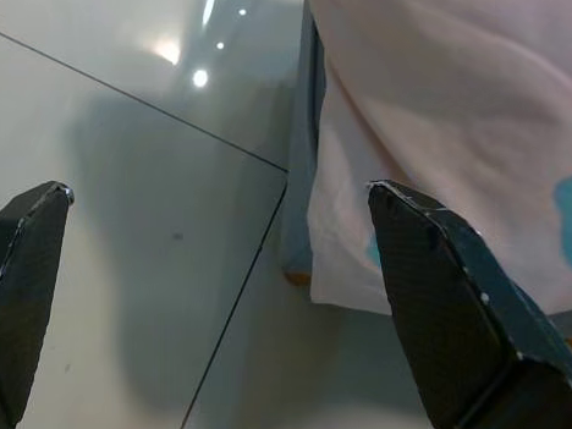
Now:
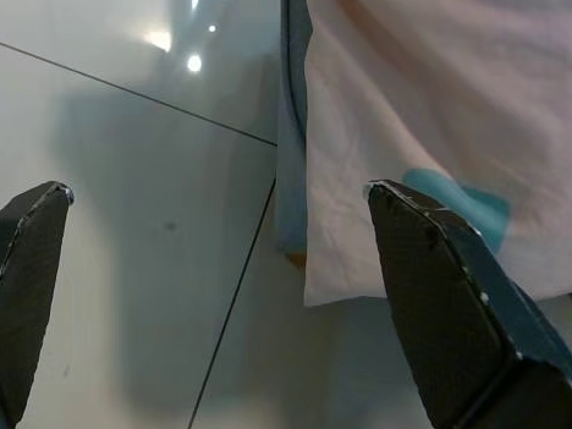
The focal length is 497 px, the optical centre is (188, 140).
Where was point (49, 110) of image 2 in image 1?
[68, 115]
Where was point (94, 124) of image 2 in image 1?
[110, 131]
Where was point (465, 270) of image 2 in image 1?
on the gripper
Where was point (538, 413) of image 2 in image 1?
on the gripper
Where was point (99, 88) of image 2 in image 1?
[117, 98]
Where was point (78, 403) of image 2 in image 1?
[74, 395]
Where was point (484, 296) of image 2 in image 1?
on the gripper
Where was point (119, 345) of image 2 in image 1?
[117, 344]
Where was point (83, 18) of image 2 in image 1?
[107, 30]
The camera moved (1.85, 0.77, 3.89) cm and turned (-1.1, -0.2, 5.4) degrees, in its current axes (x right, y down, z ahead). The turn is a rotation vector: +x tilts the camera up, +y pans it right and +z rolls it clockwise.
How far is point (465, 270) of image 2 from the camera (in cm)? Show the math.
Match in image 1: it moves with the camera, so can't triangulate
Estimated depth ≈ 7.4 cm
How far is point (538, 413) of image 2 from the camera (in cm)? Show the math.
Match in image 1: it moves with the camera, so can't triangulate
Estimated depth ≈ 6.5 cm
